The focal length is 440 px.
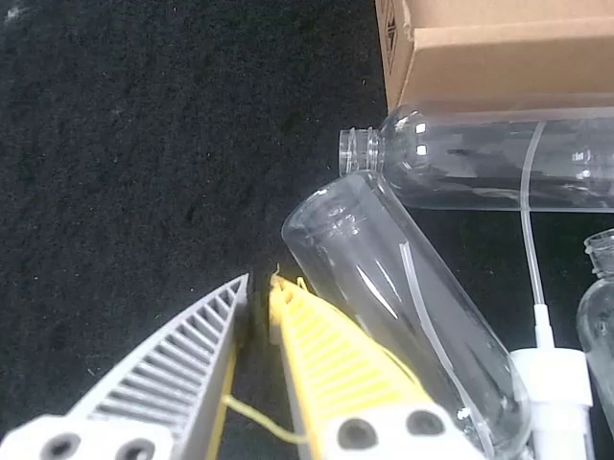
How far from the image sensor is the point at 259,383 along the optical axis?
0.535 ft

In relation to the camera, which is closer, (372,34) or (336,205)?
(336,205)

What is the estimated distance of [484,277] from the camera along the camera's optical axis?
168 mm

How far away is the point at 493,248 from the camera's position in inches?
6.74

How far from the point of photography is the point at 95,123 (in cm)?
21.0

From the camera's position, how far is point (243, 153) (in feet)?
0.646

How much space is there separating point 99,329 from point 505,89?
18.2 cm

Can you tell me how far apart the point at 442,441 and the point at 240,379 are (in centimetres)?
10.3

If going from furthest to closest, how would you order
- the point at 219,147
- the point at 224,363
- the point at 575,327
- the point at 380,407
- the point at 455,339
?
1. the point at 219,147
2. the point at 575,327
3. the point at 455,339
4. the point at 224,363
5. the point at 380,407

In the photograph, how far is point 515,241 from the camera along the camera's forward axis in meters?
0.171

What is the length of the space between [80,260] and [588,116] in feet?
0.668

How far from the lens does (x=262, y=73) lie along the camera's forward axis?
21.1 cm

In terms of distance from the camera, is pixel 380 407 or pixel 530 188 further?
pixel 530 188

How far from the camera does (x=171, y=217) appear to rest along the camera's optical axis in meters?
0.189

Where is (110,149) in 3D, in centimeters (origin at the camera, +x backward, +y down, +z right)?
(-20.4, -3.4, -8.6)

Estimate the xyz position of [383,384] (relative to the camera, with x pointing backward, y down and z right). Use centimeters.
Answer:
(-9.1, 3.4, 1.8)

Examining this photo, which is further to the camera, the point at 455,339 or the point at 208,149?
the point at 208,149

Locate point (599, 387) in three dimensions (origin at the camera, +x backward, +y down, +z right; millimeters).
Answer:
(-141, 53, 98)

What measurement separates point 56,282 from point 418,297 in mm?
147

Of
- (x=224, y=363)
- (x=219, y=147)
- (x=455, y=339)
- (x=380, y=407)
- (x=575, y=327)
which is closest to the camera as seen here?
(x=380, y=407)

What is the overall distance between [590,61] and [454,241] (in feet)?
0.254

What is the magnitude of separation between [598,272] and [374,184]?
0.266ft

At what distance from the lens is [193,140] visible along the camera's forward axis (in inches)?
7.94
